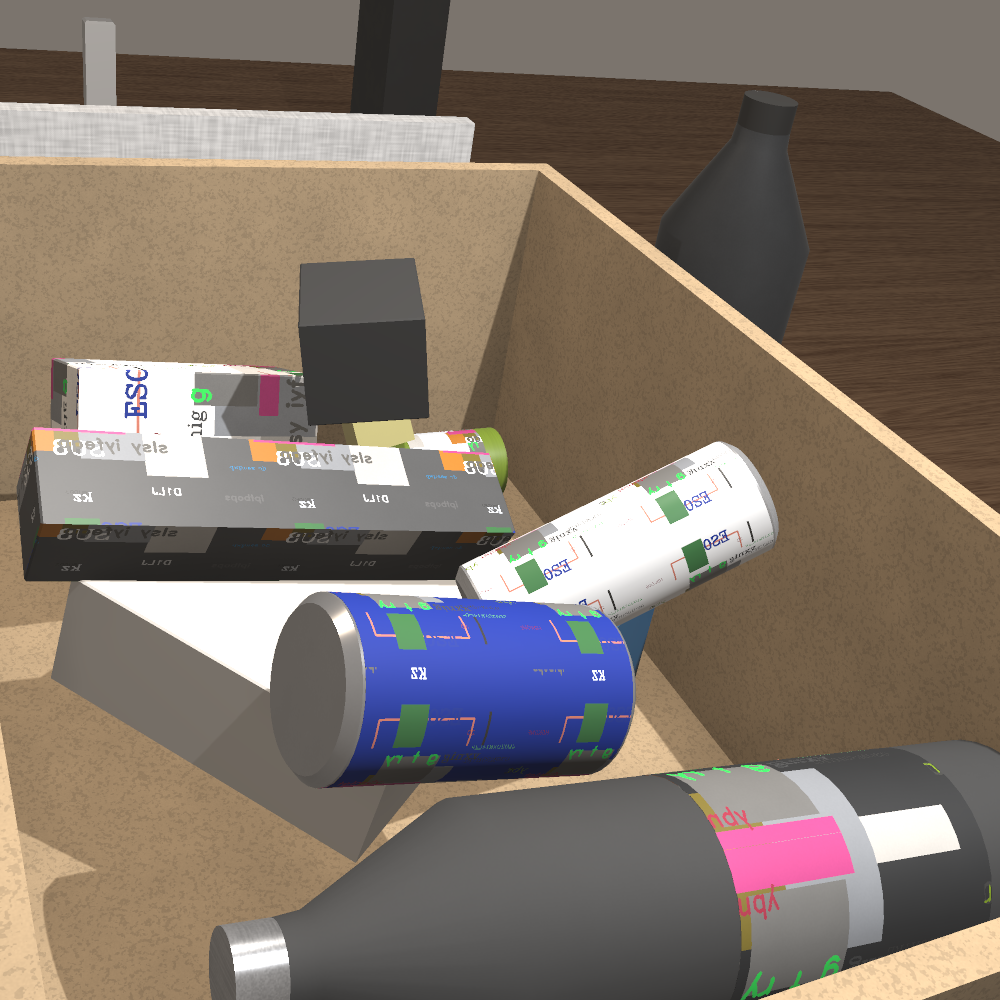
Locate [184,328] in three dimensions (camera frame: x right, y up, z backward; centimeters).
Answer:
(-19.6, 10.6, -76.3)

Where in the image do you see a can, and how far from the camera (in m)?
(447,690), 0.409 m

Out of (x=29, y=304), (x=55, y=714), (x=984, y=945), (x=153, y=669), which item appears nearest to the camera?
(x=984, y=945)

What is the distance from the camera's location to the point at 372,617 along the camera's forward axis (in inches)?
16.04

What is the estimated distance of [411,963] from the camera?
358 mm

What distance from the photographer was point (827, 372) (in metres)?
3.242

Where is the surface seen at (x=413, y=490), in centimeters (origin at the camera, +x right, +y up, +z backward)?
(-3.8, 0.4, -54.5)

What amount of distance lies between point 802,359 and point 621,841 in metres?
3.038

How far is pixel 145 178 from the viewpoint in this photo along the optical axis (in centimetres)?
70.2

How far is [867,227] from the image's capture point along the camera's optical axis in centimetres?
436.7

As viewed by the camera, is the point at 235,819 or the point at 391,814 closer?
the point at 391,814

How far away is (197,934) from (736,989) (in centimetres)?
25.0

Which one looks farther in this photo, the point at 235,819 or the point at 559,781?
the point at 559,781

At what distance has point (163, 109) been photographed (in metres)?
1.042

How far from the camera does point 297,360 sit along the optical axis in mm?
808

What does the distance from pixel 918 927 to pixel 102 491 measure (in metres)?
0.339

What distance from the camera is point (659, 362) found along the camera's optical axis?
70.0 centimetres

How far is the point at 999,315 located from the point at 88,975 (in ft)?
12.478
